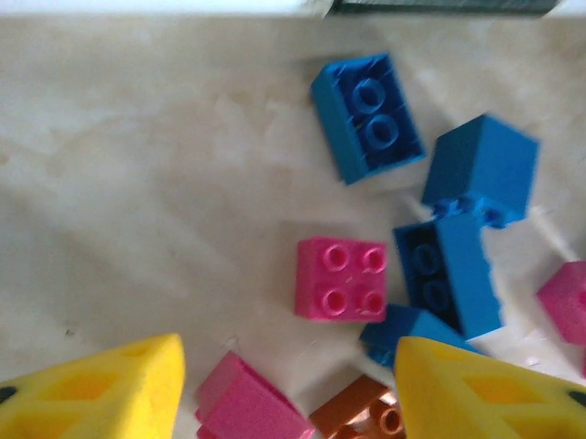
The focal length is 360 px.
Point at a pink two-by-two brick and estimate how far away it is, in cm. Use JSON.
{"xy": [341, 278], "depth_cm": 13.6}
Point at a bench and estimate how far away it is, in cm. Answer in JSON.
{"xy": [137, 183], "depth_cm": 14.0}
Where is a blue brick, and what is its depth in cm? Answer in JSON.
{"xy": [448, 275], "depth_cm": 13.8}
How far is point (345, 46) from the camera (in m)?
0.175
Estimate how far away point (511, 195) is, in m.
0.150
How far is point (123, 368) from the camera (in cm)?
7.1
